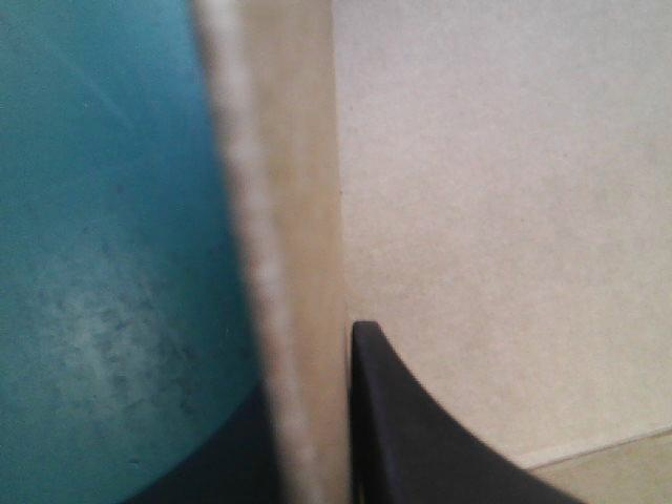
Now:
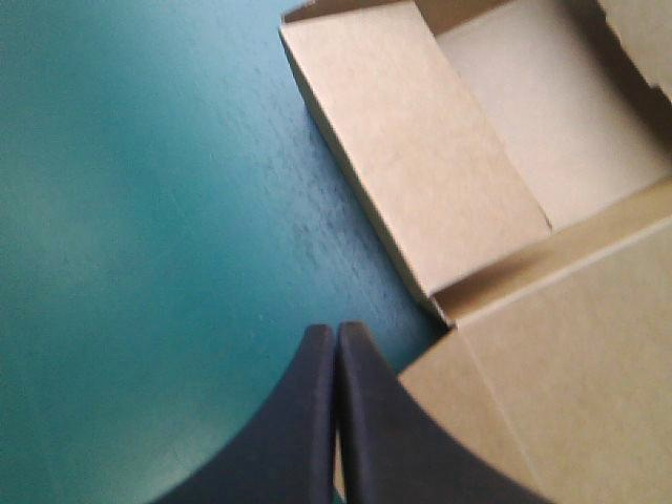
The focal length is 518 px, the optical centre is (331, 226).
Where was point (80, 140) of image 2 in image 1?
out of view
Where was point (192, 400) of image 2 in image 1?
out of view
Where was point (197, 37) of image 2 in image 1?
out of view
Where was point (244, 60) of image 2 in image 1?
out of view
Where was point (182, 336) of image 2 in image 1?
out of view
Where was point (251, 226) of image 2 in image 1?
[56, 335]
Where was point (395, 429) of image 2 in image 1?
on the gripper
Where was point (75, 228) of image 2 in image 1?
out of view
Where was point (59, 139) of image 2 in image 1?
out of view
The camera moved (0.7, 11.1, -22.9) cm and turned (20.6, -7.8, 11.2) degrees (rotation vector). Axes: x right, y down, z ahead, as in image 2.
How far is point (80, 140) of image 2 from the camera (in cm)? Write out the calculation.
In image 1: out of view, so can't triangulate
Depth by eye ≈ 41.2 cm
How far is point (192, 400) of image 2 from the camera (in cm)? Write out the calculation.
In image 1: out of view, so can't triangulate
Depth by eye ≈ 36.3 cm
